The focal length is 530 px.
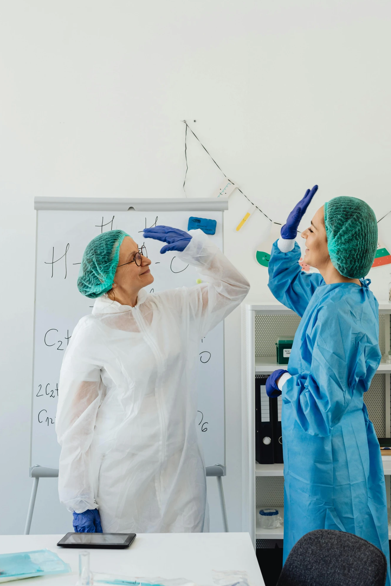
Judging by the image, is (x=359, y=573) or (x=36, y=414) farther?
(x=36, y=414)

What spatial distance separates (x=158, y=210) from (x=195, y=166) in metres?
0.57

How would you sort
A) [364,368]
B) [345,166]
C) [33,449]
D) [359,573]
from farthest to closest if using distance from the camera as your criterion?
[345,166], [33,449], [364,368], [359,573]

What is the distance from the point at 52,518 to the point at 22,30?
8.49 feet

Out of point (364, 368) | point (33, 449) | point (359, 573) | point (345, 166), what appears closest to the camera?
point (359, 573)

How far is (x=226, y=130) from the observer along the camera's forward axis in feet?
9.22

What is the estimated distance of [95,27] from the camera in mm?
2829

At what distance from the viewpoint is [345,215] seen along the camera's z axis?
1.75 metres

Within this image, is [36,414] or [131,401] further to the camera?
[36,414]

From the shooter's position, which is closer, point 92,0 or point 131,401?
point 131,401

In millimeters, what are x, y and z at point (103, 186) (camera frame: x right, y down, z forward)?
(-492, -570, 2817)

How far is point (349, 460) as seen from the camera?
1.71m

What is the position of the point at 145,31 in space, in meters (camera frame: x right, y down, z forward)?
(-0.27, -1.40, 2.82)

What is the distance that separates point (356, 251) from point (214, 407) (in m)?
1.00

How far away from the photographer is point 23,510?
2.78 metres

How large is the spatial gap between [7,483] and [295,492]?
5.52 ft

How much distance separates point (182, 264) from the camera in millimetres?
2340

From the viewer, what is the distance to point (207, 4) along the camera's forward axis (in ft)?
9.21

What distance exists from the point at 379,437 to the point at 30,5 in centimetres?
292

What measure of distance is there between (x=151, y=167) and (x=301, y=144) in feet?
2.65

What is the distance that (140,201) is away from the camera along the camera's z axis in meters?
2.36

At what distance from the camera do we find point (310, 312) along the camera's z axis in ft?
5.96

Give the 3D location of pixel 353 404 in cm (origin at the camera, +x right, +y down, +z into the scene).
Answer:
(53, 37, 175)
